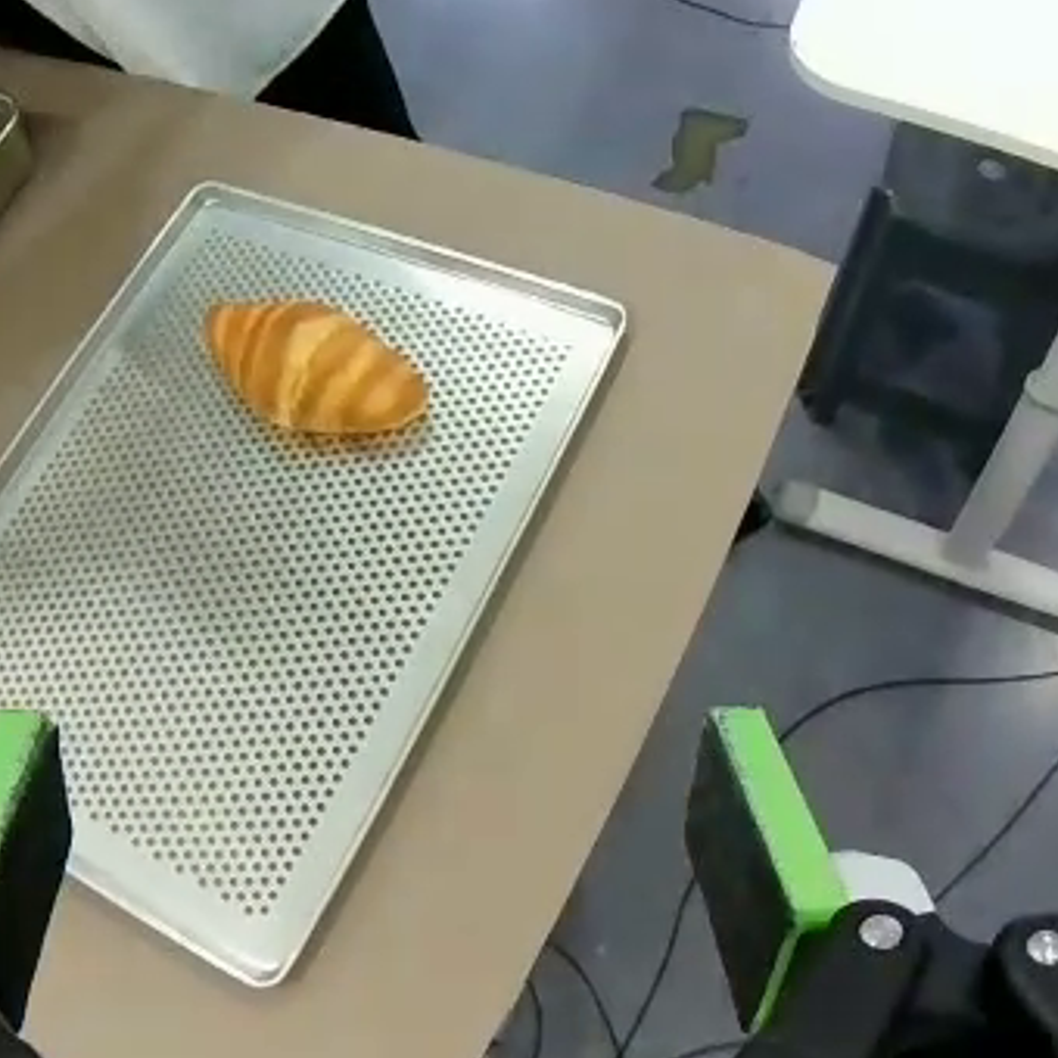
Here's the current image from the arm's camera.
[INFO] the perforated metal tray at pixel column 197, row 636 to the golden croissant at pixel column 312, row 371 dist (millimetres): 154
[INFO] width across the golden croissant (millimetres): 76
